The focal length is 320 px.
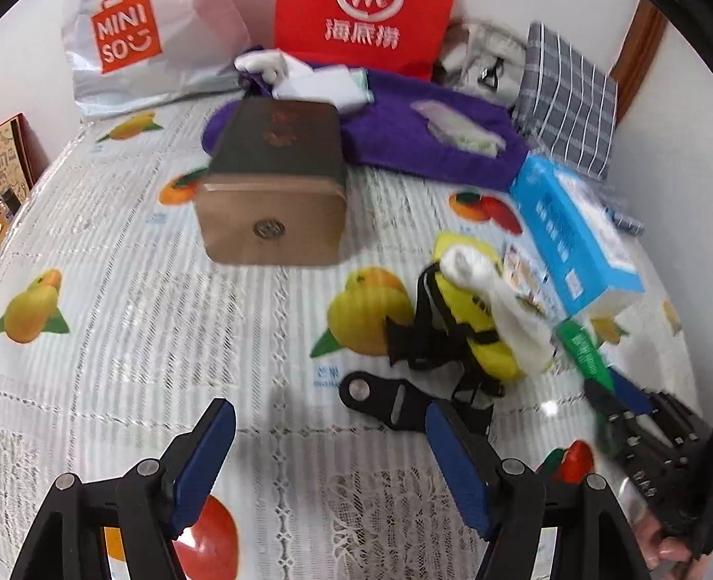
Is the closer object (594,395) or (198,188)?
(198,188)

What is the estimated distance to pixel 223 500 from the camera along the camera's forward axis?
0.114 meters

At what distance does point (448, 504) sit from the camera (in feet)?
0.443

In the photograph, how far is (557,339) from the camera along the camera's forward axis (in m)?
0.211

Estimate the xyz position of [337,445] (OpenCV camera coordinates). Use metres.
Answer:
(-0.009, 0.077, 0.143)

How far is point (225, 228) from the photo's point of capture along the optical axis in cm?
16.2

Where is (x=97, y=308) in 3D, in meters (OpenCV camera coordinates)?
(-0.164, 0.007, 0.150)

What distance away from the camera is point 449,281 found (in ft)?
0.575

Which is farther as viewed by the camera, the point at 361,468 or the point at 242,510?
the point at 361,468

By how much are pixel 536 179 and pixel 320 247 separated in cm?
22.8

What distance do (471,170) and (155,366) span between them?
30.3cm

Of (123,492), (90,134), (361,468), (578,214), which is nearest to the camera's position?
(123,492)

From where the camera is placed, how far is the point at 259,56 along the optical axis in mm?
268

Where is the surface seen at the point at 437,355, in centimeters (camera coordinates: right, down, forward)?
(4.7, 3.7, 17.6)

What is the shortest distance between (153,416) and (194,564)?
8.1cm

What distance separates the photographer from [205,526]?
0.342 ft

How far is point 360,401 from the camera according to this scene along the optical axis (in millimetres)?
151

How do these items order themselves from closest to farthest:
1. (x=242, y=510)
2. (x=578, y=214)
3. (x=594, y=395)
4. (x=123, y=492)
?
(x=123, y=492)
(x=242, y=510)
(x=594, y=395)
(x=578, y=214)

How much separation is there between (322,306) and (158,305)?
0.101 metres

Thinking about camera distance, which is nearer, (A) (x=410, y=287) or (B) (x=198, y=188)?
(B) (x=198, y=188)

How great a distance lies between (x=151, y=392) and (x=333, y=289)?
0.123 m

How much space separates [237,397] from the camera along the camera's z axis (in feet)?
0.474

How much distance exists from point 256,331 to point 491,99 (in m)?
0.478
